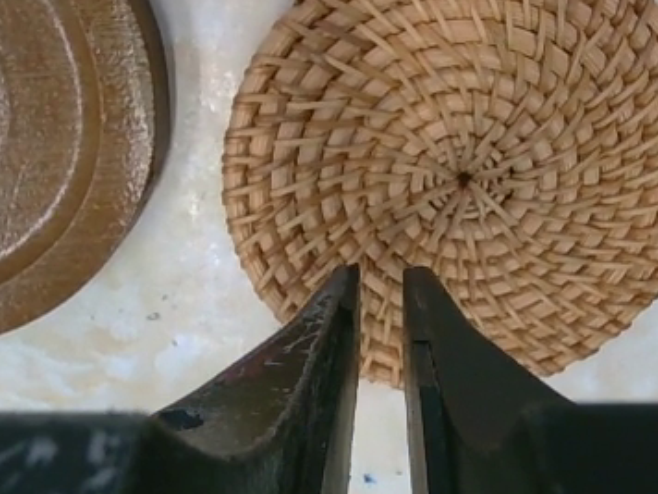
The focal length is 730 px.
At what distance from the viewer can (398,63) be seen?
145 mm

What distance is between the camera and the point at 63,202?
6.05 inches

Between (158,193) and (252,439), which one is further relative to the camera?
(158,193)

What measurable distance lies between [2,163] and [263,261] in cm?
5.7

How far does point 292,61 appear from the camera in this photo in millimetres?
146

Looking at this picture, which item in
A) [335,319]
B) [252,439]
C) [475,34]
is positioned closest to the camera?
[252,439]

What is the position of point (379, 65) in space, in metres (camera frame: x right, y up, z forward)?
(0.010, 0.037, 0.146)

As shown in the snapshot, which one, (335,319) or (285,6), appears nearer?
(335,319)

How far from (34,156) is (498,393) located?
10.9 centimetres

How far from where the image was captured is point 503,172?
0.153m

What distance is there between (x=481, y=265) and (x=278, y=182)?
0.049 meters

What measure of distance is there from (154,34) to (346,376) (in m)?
0.079

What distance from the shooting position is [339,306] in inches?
4.75

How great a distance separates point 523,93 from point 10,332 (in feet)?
0.421

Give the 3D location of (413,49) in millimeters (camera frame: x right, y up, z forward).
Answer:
(17, 40, 144)

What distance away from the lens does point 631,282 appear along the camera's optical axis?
16.3 centimetres

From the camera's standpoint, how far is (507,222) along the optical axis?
0.157m

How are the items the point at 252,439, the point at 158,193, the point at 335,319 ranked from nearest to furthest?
the point at 252,439 → the point at 335,319 → the point at 158,193

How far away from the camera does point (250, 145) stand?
0.153m

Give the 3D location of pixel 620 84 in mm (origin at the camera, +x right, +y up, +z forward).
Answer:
(61, 34, 145)

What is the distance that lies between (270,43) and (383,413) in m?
0.094

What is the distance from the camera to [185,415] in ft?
0.261

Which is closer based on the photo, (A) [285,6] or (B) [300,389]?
(B) [300,389]
